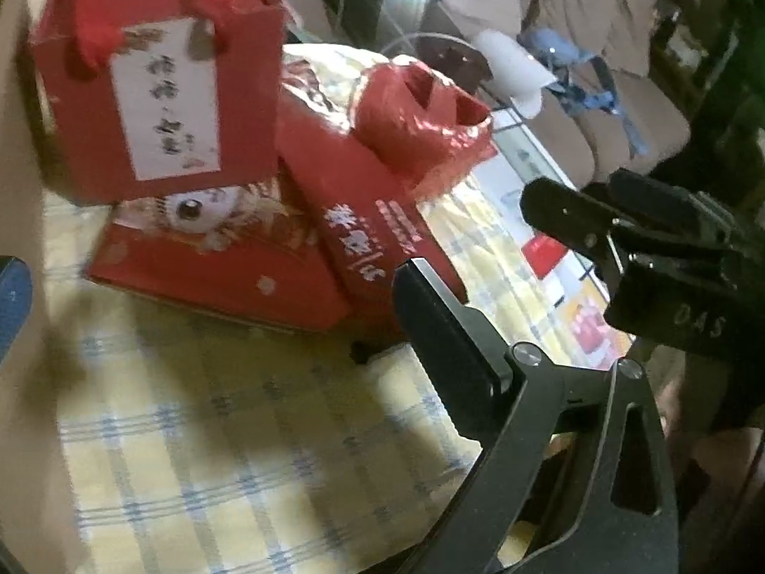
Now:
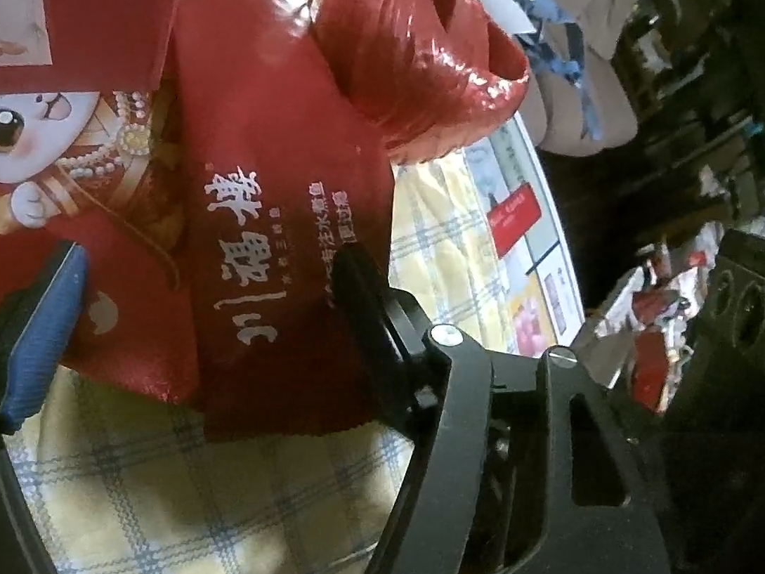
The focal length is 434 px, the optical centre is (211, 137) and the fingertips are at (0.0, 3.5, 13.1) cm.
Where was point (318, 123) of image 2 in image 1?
[365, 178]
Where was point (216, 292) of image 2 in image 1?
[346, 261]
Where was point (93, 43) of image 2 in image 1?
[241, 157]
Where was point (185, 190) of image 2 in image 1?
[312, 220]
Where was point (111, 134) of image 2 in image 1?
[252, 204]
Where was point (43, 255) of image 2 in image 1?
[226, 264]
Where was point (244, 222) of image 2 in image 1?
[349, 227]
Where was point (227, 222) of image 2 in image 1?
[341, 229]
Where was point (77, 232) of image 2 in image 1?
[244, 251]
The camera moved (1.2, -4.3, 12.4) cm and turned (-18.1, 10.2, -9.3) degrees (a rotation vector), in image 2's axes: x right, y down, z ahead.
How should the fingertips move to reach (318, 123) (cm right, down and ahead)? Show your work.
Match in image 1: (365, 178)
Lens distortion: too large to triangulate
Depth by eye ≈ 15.6 cm
Right of the camera = (x - centre x) · depth / focal length = (318 - 211) · 15.6 / 434 = 3.8 cm
Down from the camera = (y - centre y) · depth / focal length = (123 - 137) · 15.6 / 434 = -0.5 cm
From the fingertips = (right, down, depth) - fingertips = (3.8, -0.5, 15.6) - (0.0, 3.5, 13.1) = (3.8, -4.0, 2.5) cm
Between the fingers? no
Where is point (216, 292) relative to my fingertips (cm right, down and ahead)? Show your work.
Match in image 1: (346, 261)
Lens distortion: small
Without the rotation = (346, 261) rotated by (18.1, -10.2, 9.3) degrees = (252, 132)
Disparity in y = 132 - 292 = -160 px
Pixels from centre = 132 - 137 = -5 px
Depth = (focal length · move down - pixels from centre · move ahead) / disparity = (434 · (-4.3) - (-5) · 12.4) / (-160) = (-1866.2 - (-62)) / (-160) = -1804.2 / (-160) = 11.3 cm
Right of the camera ≈ 0.1 cm
Down from the camera ≈ 4.2 cm
From the fingertips = (right, down, depth) - fingertips = (0.1, 4.2, 11.3) - (0.0, 3.5, 13.1) = (0.1, 0.7, -1.8) cm
Between the fingers? yes
